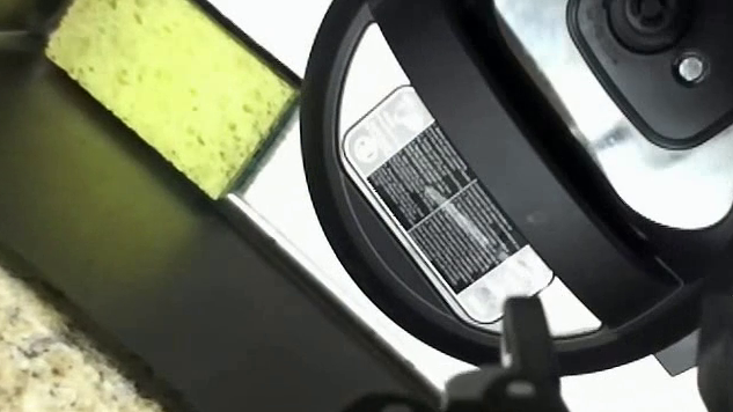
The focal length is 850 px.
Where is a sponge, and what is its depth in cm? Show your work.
Location: (174, 72)
Edges: (121, 122), (210, 17)
Span in pixels = √((210 − 121)² + (122 − 17)²) = 138 px
True span ≈ 7.1 cm
Depth = focal length × true span ÷ span in pixels = 850 × 7.1 ÷ 138 = 43.7 cm
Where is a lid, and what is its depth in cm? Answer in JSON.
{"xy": [515, 146], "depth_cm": 30.9}
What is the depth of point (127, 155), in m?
0.427
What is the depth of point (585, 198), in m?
0.323
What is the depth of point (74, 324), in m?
0.305
